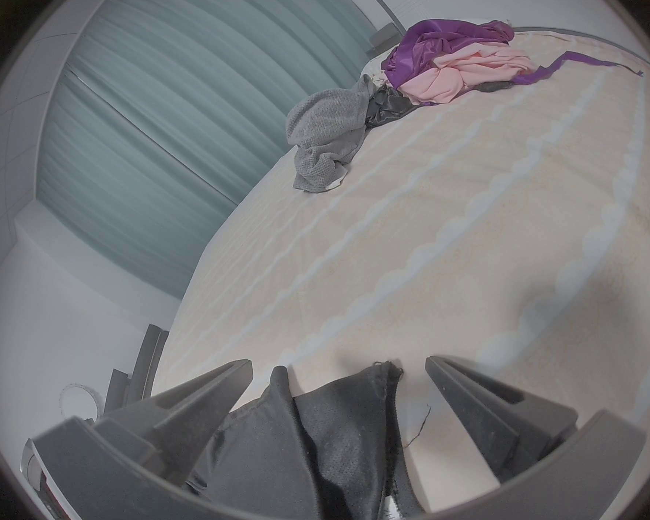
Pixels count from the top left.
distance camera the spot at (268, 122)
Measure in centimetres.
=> 116 cm
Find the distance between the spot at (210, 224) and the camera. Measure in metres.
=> 1.58 m
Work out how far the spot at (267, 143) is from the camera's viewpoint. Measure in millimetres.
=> 1259 mm
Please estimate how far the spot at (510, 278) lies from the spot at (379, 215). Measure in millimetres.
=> 123 mm
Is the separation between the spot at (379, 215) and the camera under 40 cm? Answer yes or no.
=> Yes
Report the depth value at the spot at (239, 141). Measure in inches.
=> 48 in
